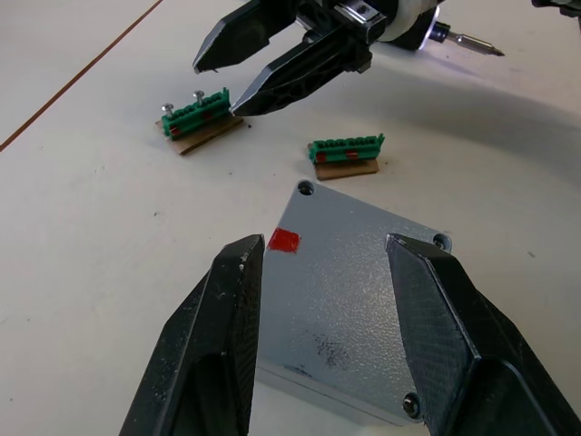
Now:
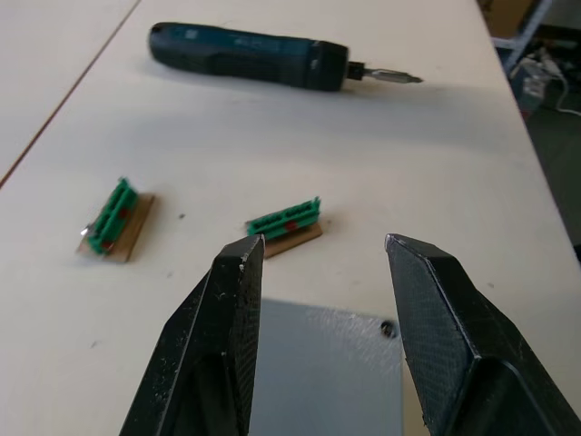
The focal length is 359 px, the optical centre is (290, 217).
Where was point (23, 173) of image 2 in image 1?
[112, 60]
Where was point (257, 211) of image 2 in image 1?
[320, 138]
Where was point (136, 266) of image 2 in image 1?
[201, 159]
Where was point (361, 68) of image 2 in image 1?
[447, 31]
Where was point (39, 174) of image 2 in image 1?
[126, 64]
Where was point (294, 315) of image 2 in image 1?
[353, 212]
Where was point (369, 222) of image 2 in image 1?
[424, 172]
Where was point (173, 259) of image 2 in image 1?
[237, 161]
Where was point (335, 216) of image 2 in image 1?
[392, 159]
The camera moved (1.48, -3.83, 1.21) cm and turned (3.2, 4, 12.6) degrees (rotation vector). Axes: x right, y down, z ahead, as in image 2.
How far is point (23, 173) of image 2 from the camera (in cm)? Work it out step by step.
Same point in image 1: (112, 60)
Lens distortion: small
Corrected for the turn = (112, 60) rotated by (-3.2, -4, -12.6) degrees = (55, 123)
Shift in y = 123 − 173 = -50 px
Pixels from centre = 123 − 217 = -94 px
Depth = (focal length × move down − pixels from centre × move ahead) ÷ shift = (359 × (-3.83) − (-94) × 1.21) ÷ (-50) = (-1374.97 − (-113.74)) ÷ (-50) = -1261.23 ÷ (-50) = 25.2 cm
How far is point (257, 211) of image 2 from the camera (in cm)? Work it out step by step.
Same point in image 1: (320, 138)
Lens distortion: small
Corrected for the turn = (320, 138) rotated by (-3.2, -4, -12.6) degrees = (279, 157)
Shift in y = 157 − 211 = -54 px
Pixels from centre = 157 − 217 = -60 px
Depth = (focal length × move down − pixels from centre × move ahead) ÷ shift = (359 × (-3.83) − (-60) × 1.21) ÷ (-54) = (-1374.97 − (-72.6)) ÷ (-54) = -1302.37 ÷ (-54) = 24.1 cm
